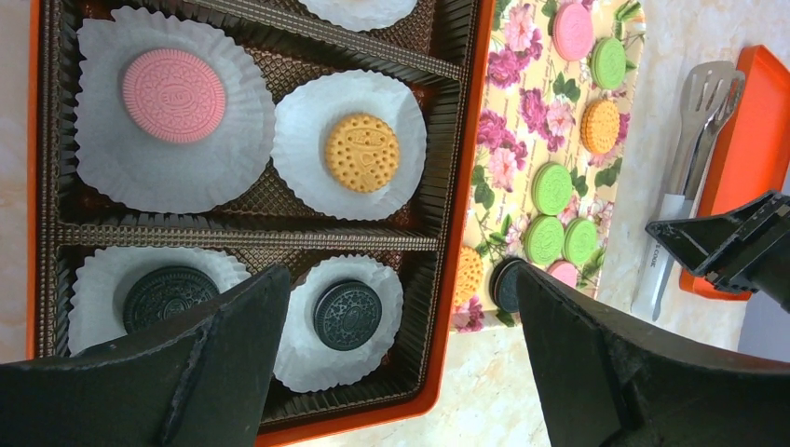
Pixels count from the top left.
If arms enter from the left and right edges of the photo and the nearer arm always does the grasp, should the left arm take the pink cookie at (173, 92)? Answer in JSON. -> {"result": "yes"}
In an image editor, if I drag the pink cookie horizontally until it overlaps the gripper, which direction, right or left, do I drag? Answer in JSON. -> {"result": "right"}
